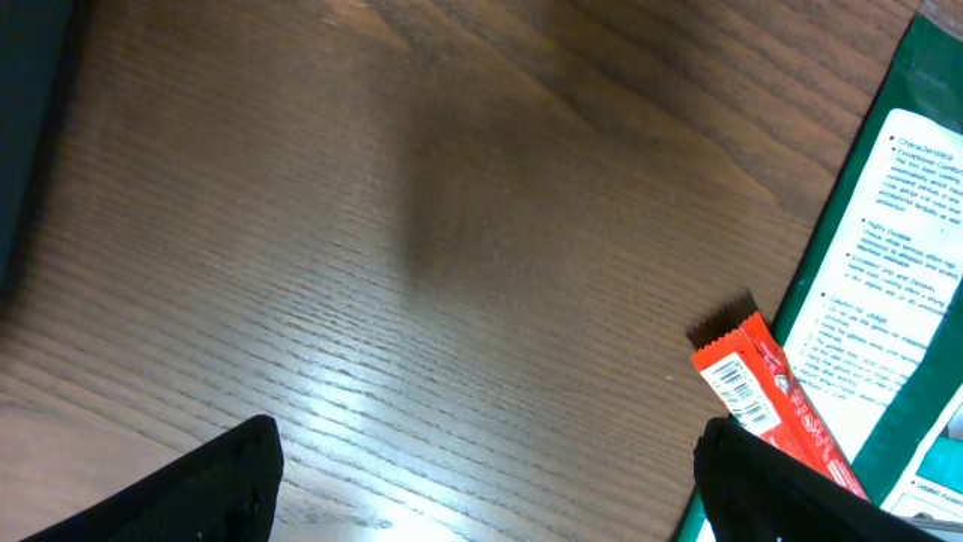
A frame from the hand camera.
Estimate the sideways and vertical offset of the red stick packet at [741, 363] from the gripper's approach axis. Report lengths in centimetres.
10.0 cm to the right and 4.3 cm down

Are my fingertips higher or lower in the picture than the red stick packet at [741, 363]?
lower

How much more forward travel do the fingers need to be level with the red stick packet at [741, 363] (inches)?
3.3 in

